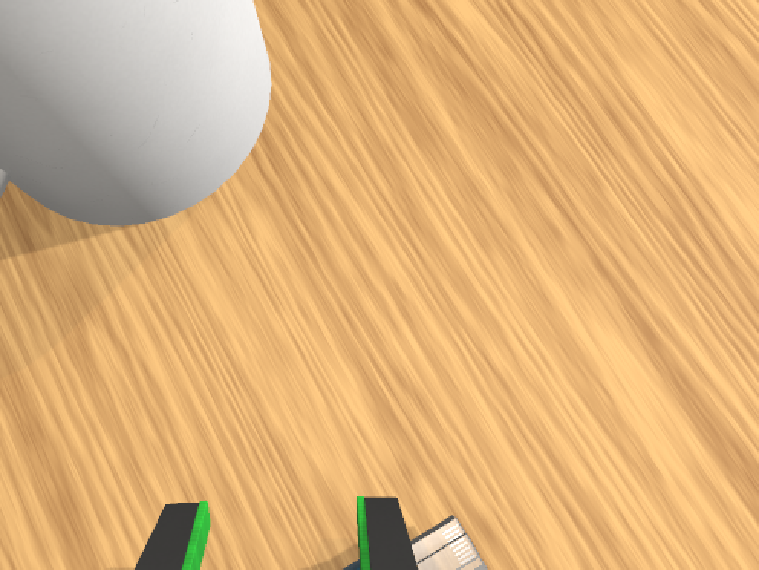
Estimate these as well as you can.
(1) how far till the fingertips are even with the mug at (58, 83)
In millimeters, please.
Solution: 16 mm
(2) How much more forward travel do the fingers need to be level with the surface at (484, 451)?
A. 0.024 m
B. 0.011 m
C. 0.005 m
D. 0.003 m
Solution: A
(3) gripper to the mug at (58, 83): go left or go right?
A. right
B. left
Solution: B
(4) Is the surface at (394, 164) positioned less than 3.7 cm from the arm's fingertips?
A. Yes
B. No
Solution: B
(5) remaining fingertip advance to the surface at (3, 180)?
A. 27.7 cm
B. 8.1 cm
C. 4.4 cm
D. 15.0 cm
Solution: C
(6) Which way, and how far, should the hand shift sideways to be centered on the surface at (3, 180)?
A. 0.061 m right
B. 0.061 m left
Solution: B
